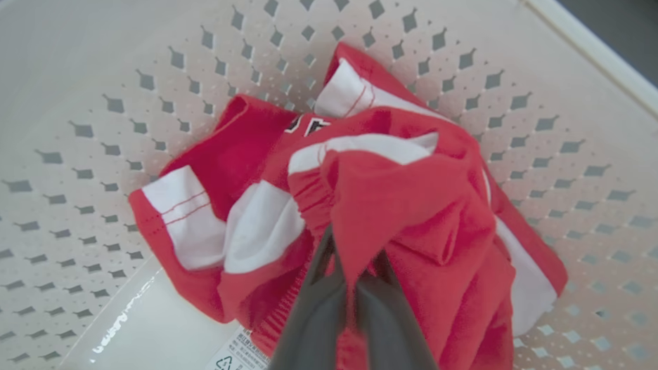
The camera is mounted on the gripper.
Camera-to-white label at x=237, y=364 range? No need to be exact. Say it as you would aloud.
nineteen centimetres
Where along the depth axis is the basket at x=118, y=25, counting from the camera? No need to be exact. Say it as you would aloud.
ten centimetres
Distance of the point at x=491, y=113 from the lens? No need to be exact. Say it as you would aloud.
twelve centimetres
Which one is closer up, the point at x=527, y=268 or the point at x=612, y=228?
the point at x=612, y=228
